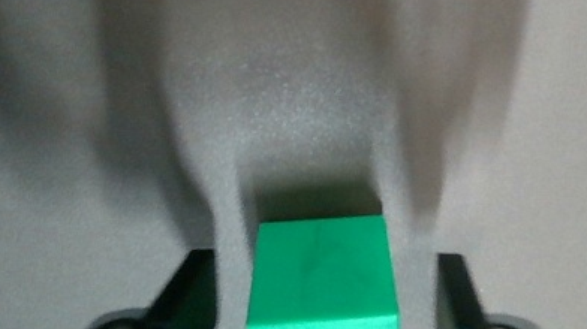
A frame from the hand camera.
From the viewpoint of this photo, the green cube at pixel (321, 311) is 133 millimetres away.
